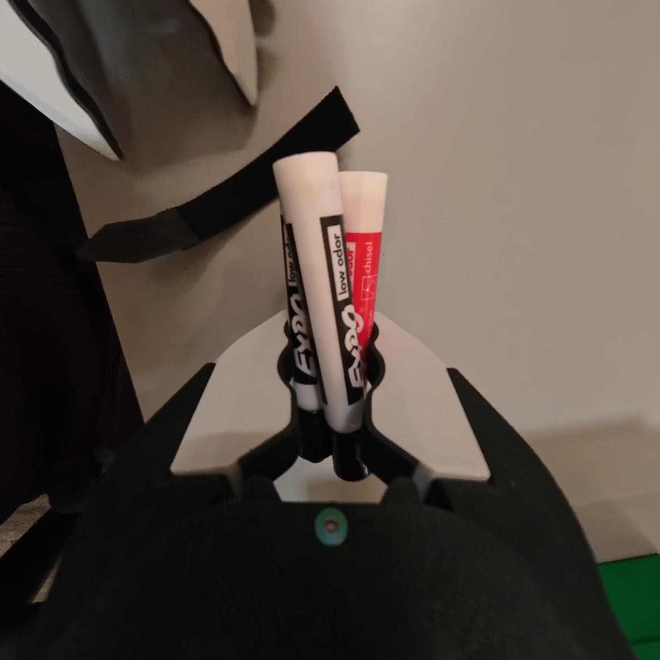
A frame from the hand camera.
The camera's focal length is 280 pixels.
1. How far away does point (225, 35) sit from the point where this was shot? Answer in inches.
4.6 inches
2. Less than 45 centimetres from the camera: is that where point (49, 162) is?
yes
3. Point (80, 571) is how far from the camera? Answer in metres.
0.048 metres
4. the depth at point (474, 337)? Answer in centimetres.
18.6 centimetres
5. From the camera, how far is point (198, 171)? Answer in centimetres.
15.8 centimetres
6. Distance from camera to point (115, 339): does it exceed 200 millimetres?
yes
